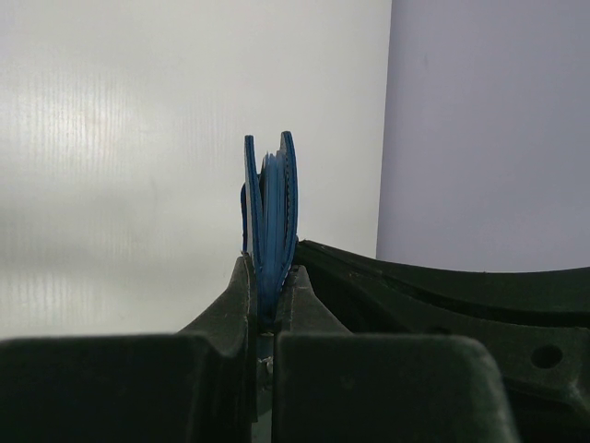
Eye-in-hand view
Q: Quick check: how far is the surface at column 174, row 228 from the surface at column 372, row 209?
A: 0.492 m
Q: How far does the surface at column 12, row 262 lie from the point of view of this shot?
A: 0.275 m
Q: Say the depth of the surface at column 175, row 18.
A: 0.362 m
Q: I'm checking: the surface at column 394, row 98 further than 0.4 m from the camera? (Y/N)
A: Y
